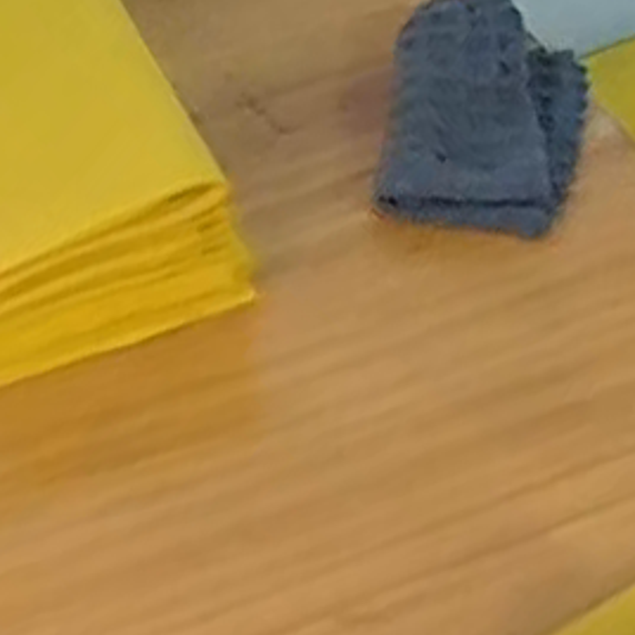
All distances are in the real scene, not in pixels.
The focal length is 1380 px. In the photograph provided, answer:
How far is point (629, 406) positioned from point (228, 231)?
0.140 m

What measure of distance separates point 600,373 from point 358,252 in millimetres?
99

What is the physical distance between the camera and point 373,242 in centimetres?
49.4

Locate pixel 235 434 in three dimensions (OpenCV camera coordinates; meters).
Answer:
(-0.026, 0.037, 0.436)

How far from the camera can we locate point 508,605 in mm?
389

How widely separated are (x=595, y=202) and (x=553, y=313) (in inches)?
2.12

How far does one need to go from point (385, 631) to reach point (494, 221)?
0.162 m

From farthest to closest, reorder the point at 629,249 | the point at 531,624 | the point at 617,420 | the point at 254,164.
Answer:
the point at 254,164
the point at 629,249
the point at 617,420
the point at 531,624

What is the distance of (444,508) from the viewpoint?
0.413 m

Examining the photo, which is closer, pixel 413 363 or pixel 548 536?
pixel 548 536

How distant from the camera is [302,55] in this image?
1.855ft

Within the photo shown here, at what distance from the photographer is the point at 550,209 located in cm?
48.9

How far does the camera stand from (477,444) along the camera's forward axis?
0.428 meters

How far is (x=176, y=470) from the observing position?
427 mm

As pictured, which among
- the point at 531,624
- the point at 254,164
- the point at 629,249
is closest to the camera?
the point at 531,624

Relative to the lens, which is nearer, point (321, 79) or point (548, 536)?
point (548, 536)

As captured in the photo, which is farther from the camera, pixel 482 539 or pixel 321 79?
pixel 321 79

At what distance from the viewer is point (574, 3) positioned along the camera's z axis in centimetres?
144.2

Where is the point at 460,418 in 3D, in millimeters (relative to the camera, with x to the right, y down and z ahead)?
(45, 32, 436)

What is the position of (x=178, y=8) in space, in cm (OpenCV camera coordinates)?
(-6.0, -13.4, 58.8)

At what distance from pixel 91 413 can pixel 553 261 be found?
166mm

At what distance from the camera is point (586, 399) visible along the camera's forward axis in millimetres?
436

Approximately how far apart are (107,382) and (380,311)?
0.315 ft
